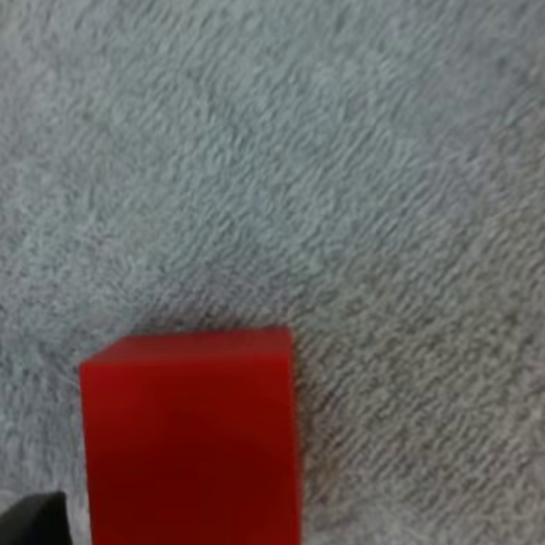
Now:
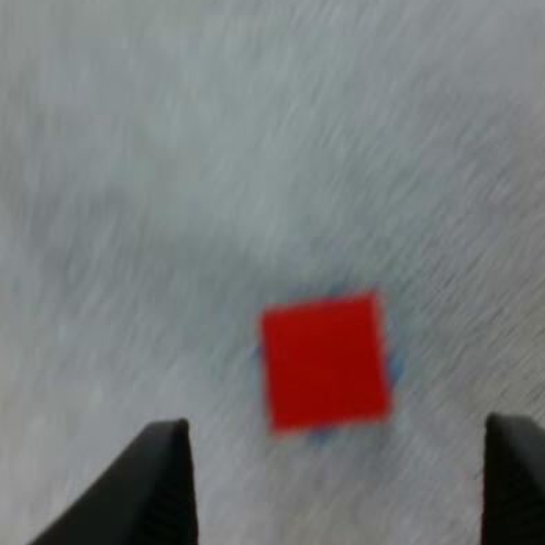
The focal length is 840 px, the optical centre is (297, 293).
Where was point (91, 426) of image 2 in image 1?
out of view
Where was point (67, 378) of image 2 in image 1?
out of view
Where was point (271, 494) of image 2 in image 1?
out of view
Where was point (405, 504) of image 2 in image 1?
out of view
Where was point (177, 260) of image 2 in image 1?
out of view
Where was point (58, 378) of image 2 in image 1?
out of view
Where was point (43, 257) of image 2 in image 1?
out of view
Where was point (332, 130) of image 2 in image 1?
out of view
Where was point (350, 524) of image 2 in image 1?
out of view
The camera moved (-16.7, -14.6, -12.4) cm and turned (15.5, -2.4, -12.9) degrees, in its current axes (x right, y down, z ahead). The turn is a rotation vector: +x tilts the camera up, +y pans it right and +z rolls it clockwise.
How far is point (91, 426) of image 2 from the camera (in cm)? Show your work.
Same point in image 1: out of view, so can't triangulate
Depth by eye ≈ 32.6 cm
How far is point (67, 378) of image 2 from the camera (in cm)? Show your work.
Same point in image 1: out of view, so can't triangulate
Depth by eye ≈ 32.7 cm
